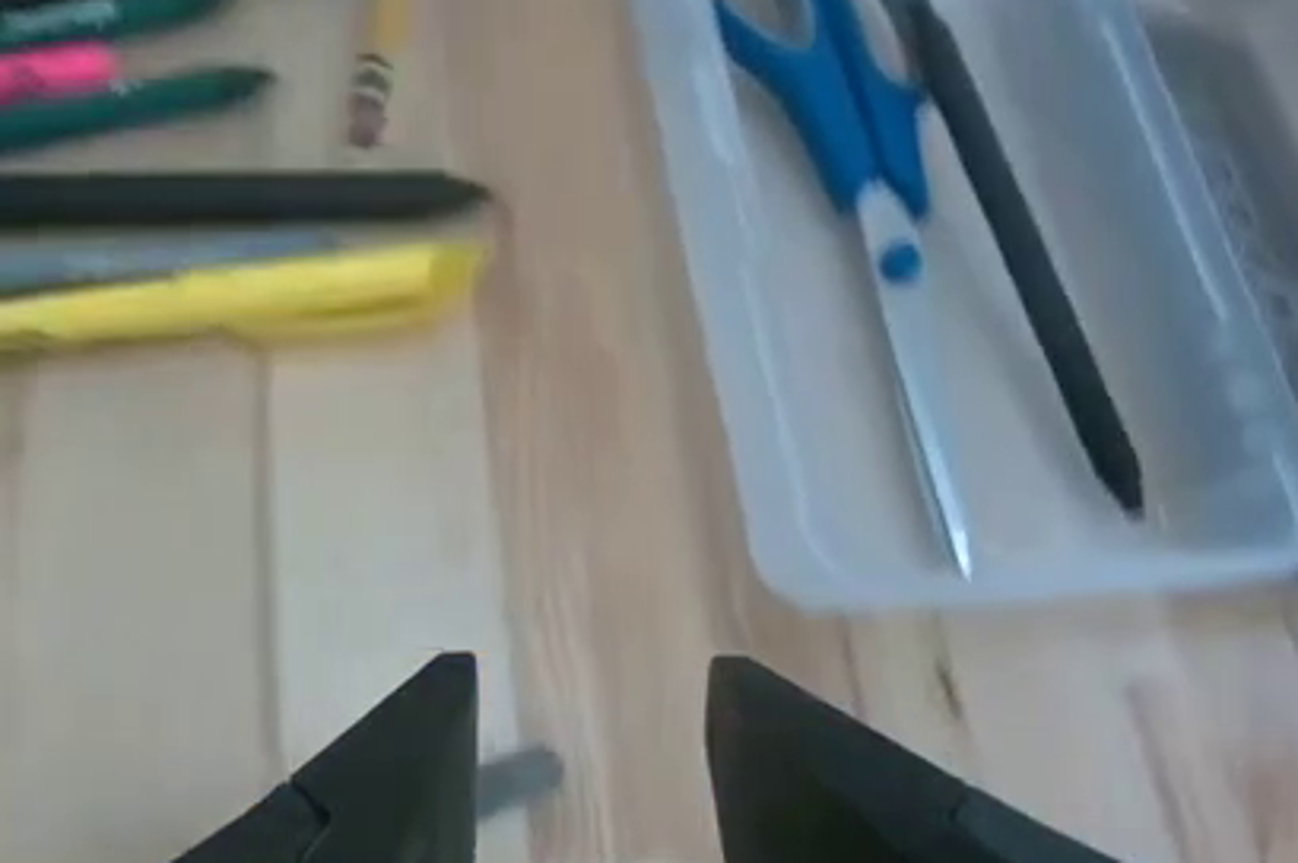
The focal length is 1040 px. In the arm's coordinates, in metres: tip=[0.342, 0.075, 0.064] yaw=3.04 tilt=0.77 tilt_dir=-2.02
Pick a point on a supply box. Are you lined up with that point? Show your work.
Supply box: at (972, 417)
Where the gripper would land if lowered vertically: (414, 779)
Gap right in the image ≈ 0.137 m
Gap up in the image ≈ 0.091 m
Image right, in the arm's axes = (cos(yaw), sin(yaw)) = (cos(3.04), sin(3.04)) = (-0.995, 0.101)
Image up, in the arm's axes = (-sin(yaw), cos(yaw)) = (-0.101, -0.995)
Move = gap right * image right + gap up * image up = 0.137 * (-0.995, 0.101) + 0.091 * (-0.101, -0.995) = (-0.146, -0.077) m
New position = tip + move = (0.342, 0.075) + (-0.146, -0.077) = (0.196, -0.002) m
Length of the move = sqrt((-0.146)^2 + (-0.077)^2) = 0.165 m
Lined up (within 0.02 m)? 0.165 >= 0.02, so no
